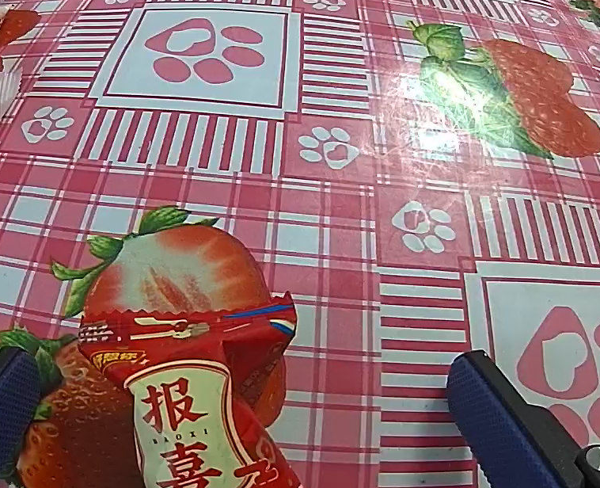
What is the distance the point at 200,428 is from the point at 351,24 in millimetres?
176

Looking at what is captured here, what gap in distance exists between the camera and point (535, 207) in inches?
5.84

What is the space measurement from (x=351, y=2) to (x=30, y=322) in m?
0.188

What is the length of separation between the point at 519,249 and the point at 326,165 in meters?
0.066

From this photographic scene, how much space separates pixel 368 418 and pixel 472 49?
16.3 cm

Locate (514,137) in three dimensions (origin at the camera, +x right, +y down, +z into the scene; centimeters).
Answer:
(8.0, -3.8, 16.6)

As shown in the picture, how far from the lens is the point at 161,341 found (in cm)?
8.9

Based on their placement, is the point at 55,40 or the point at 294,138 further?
the point at 55,40

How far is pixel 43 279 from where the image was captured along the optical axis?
4.68 inches

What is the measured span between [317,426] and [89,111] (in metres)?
0.125

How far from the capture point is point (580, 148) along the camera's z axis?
0.167 m

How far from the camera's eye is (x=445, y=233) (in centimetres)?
14.0

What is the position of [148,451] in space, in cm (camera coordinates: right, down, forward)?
(-2.5, 3.6, 7.6)

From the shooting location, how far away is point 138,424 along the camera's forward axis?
0.078 meters

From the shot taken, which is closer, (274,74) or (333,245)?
(333,245)

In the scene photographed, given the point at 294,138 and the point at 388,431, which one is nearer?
the point at 388,431

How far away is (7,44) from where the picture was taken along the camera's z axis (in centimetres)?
17.4

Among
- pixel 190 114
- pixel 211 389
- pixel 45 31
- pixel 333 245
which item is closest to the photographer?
pixel 211 389

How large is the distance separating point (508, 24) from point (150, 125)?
0.602 feet

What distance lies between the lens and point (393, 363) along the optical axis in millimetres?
118

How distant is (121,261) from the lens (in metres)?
0.125

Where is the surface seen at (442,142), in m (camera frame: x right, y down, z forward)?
(0.049, -0.034, 0.160)

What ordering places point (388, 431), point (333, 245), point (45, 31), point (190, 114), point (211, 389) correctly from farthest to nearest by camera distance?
point (45, 31) → point (190, 114) → point (333, 245) → point (388, 431) → point (211, 389)
